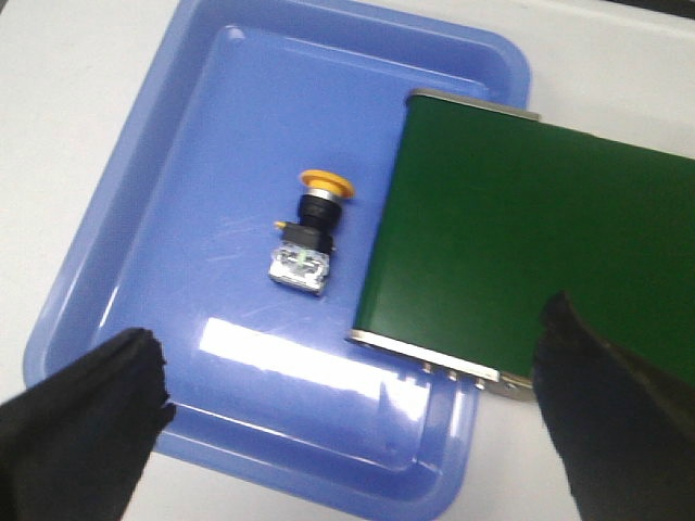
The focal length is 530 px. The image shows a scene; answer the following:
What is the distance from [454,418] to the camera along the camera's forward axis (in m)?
0.306

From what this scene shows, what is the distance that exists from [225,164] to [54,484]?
336 millimetres

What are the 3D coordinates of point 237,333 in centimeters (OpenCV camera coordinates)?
(-7.2, 6.3, 34.7)

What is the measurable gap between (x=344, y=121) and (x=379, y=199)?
0.068 meters

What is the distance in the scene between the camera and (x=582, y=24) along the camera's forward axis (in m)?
0.427

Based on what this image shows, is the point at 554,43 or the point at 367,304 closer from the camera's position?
the point at 367,304

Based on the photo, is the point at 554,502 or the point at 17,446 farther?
the point at 554,502

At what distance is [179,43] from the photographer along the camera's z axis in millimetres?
386

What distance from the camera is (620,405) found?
0.256ft

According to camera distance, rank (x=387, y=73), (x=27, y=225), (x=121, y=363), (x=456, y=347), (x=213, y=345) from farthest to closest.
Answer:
(x=387, y=73) → (x=27, y=225) → (x=213, y=345) → (x=456, y=347) → (x=121, y=363)

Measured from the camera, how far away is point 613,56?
0.417m

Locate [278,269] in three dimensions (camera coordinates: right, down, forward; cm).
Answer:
(-4.4, 2.1, 33.4)

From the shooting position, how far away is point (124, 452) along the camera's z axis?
8.3 cm

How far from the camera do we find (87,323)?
0.340 m

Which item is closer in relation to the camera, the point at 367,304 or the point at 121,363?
the point at 121,363

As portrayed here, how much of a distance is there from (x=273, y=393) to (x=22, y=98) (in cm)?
29.1

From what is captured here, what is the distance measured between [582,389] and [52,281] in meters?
0.357

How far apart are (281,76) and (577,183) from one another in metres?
0.230

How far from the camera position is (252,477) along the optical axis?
0.298 m

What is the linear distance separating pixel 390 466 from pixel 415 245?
0.442ft

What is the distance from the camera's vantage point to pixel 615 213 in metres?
0.304

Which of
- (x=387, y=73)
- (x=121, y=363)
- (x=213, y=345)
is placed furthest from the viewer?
(x=387, y=73)

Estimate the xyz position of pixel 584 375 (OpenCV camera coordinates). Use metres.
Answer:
(0.038, 0.023, 0.087)
